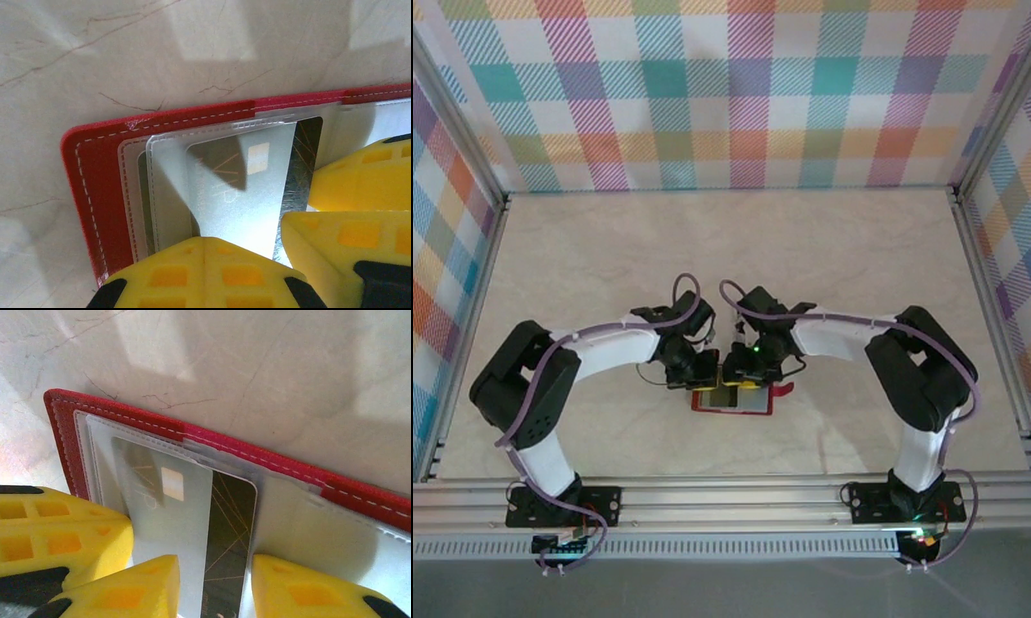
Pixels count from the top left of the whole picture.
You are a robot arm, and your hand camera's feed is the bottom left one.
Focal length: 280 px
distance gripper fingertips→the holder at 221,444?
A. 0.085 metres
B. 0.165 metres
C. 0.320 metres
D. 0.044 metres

D

